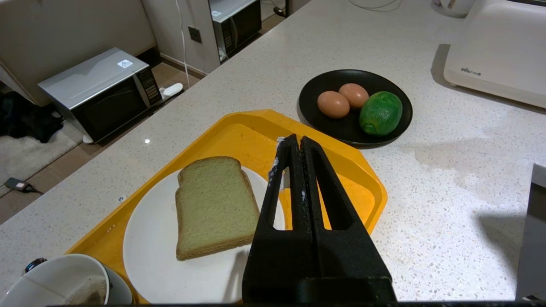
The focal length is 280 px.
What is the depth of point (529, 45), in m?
0.45
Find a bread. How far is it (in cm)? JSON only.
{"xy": [216, 208], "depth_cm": 37.1}
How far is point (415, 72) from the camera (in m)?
0.60
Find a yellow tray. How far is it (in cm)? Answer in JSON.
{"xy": [239, 137], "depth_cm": 48.5}
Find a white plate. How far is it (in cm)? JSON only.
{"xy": [201, 279], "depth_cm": 33.1}
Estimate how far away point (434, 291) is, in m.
0.34
